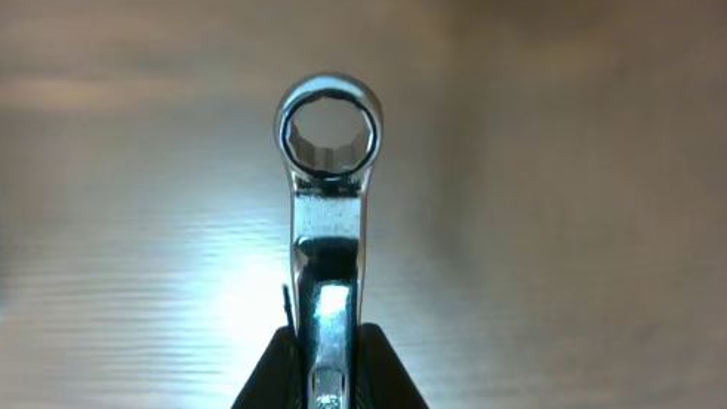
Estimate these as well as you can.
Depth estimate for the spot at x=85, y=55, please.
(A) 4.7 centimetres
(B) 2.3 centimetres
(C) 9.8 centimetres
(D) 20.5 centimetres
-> D
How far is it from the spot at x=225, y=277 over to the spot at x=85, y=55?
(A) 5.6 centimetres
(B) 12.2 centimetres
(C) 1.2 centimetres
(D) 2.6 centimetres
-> B
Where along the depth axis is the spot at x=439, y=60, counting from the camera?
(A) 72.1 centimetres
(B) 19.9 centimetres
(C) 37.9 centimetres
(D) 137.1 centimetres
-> B
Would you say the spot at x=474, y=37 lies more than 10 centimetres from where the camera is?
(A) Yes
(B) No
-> A
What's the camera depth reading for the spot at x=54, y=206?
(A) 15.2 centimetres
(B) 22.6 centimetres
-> B
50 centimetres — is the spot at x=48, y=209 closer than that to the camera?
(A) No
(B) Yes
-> B
